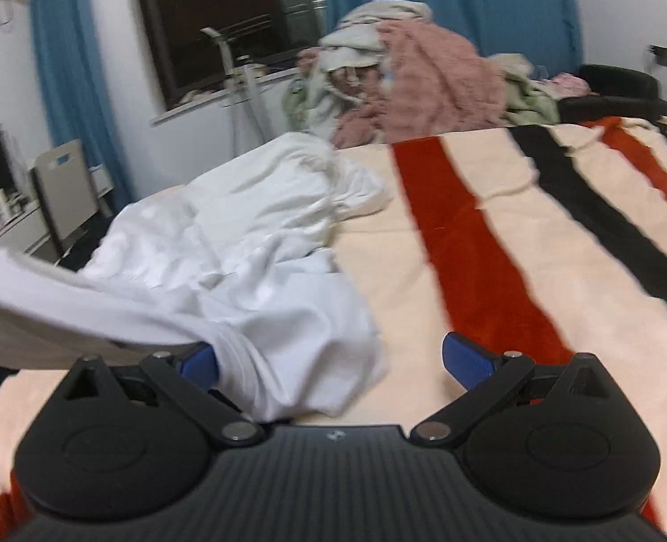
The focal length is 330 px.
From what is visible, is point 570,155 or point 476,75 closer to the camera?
point 570,155

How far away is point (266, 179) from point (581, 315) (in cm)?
34.2

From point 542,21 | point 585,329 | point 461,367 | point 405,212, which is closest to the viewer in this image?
point 461,367

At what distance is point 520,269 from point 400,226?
128 millimetres

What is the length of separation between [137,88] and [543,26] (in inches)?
85.49

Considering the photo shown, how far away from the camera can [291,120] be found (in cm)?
127.9

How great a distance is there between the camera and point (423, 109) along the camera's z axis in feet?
2.801

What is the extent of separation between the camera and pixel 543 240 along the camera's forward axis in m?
0.275

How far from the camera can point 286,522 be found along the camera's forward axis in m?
0.038

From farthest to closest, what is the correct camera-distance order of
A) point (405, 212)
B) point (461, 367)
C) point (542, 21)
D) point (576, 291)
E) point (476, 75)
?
point (542, 21) → point (476, 75) → point (405, 212) → point (576, 291) → point (461, 367)

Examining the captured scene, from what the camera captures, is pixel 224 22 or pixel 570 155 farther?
pixel 224 22

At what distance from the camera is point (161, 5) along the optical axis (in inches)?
45.15

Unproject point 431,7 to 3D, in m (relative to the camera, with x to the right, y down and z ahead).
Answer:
(0.447, -1.208, 1.114)

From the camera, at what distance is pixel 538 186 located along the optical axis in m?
0.351

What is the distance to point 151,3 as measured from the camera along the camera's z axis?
112.4 centimetres

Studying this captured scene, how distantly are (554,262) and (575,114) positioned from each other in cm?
92.8

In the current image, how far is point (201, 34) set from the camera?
4.240ft

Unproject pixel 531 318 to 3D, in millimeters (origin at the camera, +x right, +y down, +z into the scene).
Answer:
(140, 35, 203)

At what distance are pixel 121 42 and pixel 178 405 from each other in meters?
1.993

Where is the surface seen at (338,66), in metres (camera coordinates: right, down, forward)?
(0.014, -0.661, 0.929)

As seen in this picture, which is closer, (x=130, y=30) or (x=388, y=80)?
(x=388, y=80)

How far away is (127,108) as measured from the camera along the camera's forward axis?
4.539ft

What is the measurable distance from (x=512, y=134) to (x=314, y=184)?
358 millimetres
